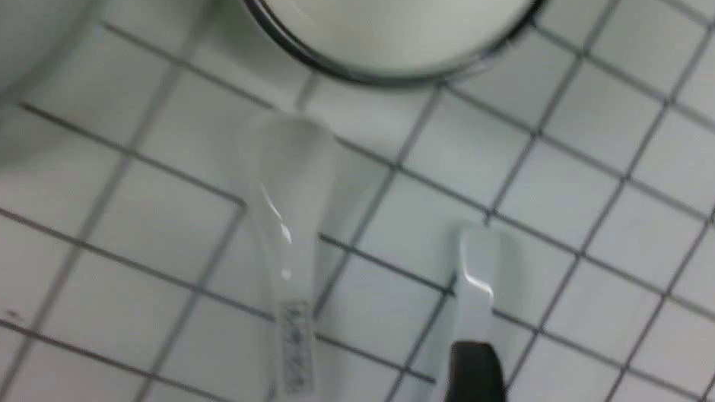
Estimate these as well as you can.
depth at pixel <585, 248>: 29.9 centimetres
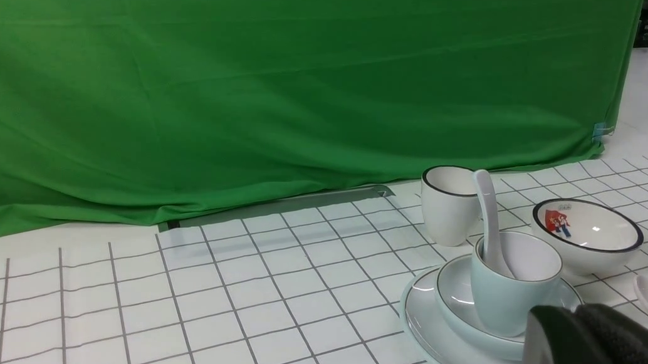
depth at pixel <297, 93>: 68.9 centimetres
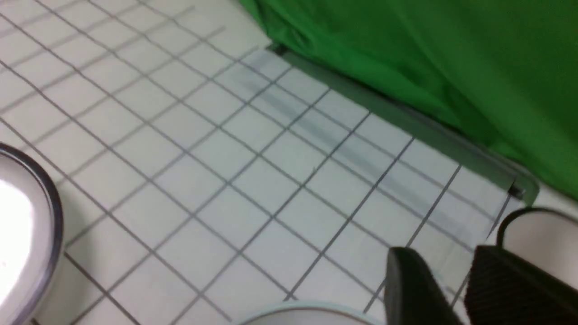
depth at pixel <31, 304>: 24.5 centimetres
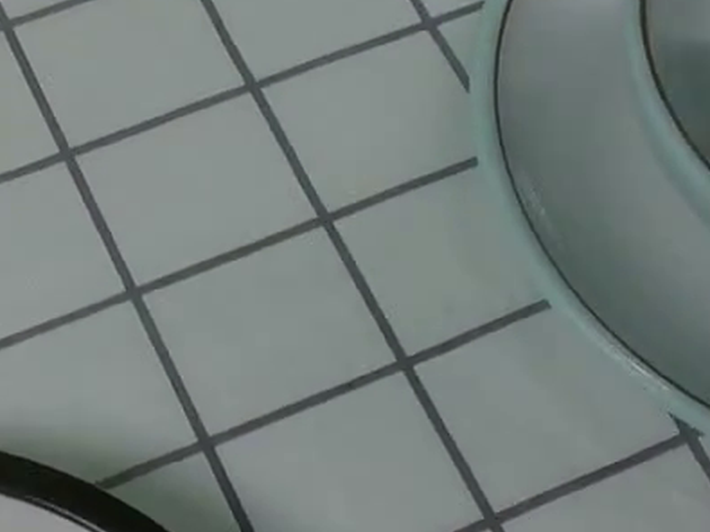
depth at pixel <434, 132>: 38.2 centimetres
